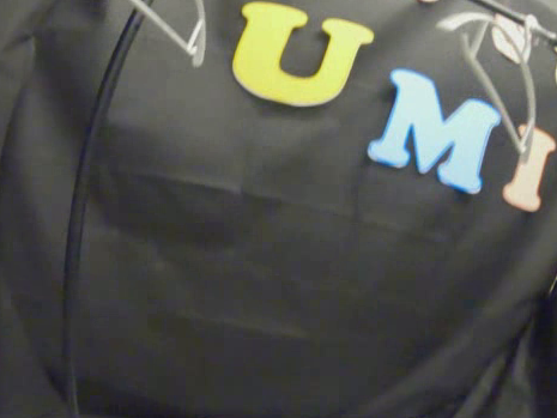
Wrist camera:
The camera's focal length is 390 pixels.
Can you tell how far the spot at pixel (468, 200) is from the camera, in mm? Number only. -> 1017
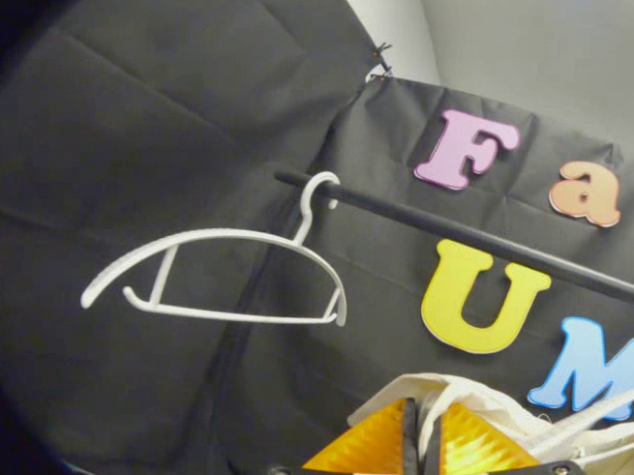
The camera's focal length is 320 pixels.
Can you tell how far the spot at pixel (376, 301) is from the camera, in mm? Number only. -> 824
